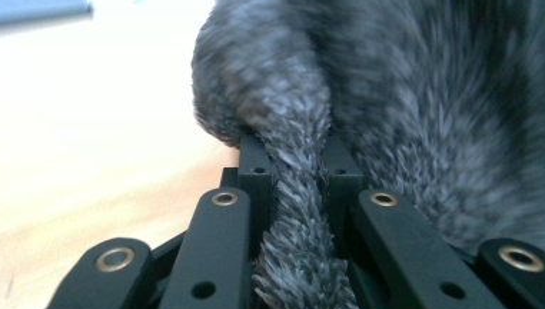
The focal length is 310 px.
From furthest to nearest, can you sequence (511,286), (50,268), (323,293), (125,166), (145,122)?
(145,122)
(125,166)
(50,268)
(323,293)
(511,286)

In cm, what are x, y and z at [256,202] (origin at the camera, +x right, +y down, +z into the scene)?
(-0.4, 1.3, 8.5)

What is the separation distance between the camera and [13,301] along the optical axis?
0.161 m

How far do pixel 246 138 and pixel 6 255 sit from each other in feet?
0.577

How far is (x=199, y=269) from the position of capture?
0.055 metres

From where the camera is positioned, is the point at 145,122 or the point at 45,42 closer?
the point at 145,122

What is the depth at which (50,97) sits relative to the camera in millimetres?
260

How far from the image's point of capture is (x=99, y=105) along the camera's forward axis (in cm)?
25.9

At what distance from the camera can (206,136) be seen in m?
0.247

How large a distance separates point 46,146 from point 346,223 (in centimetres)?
23.9

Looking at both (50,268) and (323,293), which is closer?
(323,293)

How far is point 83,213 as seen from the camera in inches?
7.72

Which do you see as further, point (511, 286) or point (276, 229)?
point (276, 229)

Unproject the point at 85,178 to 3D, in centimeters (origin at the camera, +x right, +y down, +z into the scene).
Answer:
(-13.1, 1.7, 21.3)

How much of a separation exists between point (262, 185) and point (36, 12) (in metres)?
1.795

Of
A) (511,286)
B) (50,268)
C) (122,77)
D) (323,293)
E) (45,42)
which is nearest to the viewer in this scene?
(511,286)

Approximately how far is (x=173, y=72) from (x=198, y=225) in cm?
26.1

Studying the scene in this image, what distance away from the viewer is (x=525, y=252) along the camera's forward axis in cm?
6.1

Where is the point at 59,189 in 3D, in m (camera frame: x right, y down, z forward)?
(-0.145, 0.024, 0.205)

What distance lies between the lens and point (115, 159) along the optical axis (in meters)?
0.225

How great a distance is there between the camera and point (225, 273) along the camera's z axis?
0.177ft
